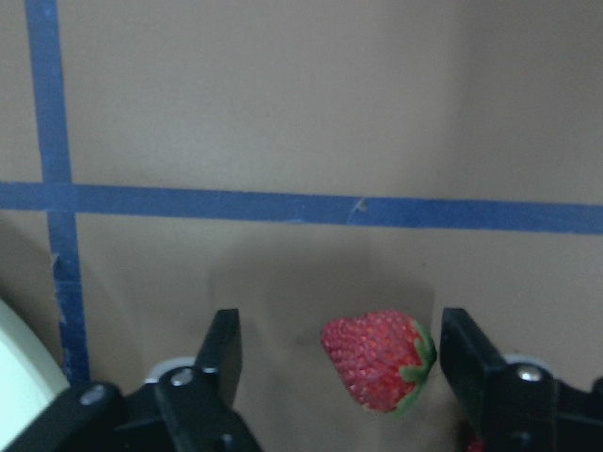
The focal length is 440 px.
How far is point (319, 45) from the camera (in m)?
0.131
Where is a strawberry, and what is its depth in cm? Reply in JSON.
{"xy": [382, 353], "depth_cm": 12.9}
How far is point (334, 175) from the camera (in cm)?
14.0
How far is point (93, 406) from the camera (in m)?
0.095
